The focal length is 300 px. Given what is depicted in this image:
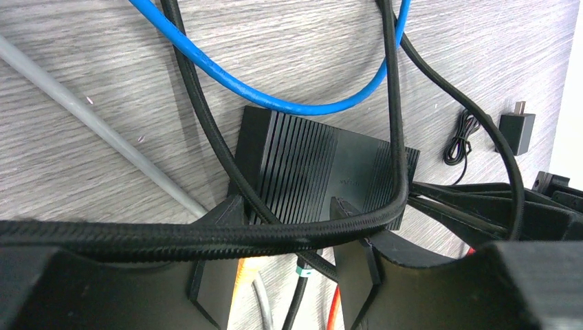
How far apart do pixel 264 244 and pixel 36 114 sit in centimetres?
10.8

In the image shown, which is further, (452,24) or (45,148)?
(452,24)

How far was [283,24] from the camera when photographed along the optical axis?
16.6 centimetres

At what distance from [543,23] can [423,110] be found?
0.872 feet

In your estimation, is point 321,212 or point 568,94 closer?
point 321,212

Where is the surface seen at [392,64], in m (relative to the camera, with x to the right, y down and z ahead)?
(0.067, -0.067, 0.196)

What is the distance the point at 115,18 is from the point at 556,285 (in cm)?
15.4

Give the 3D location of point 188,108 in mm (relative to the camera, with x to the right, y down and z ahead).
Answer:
(-51, -29, 147)

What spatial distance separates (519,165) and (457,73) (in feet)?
0.840

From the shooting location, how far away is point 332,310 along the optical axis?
24.2cm

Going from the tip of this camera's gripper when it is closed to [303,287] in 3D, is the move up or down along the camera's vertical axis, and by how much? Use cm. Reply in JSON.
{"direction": "down", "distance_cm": 6.8}

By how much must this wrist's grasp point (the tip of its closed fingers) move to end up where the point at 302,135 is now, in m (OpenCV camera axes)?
(0.009, -0.035, 0.011)

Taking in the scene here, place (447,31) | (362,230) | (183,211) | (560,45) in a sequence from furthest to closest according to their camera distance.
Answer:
(560,45) → (447,31) → (183,211) → (362,230)

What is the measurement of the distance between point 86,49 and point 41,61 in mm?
16

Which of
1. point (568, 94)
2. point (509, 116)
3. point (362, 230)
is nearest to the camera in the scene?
point (362, 230)

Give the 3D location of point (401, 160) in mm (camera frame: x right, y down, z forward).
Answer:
(59, -3, 160)

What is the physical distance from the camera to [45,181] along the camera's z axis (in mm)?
121

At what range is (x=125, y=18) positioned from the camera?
0.123 metres

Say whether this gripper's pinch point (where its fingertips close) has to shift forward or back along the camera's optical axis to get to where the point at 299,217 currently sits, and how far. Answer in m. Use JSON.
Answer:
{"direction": "forward", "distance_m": 0.020}

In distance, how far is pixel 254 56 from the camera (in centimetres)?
16.1

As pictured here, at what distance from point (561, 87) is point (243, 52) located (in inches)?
22.20

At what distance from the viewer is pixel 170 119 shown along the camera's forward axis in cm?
14.3

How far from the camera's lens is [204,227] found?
0.069m

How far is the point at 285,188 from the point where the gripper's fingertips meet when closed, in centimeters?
1.4

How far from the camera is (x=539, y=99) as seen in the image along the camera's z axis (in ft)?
1.404

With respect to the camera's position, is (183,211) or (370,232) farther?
(183,211)

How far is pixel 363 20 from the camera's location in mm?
199
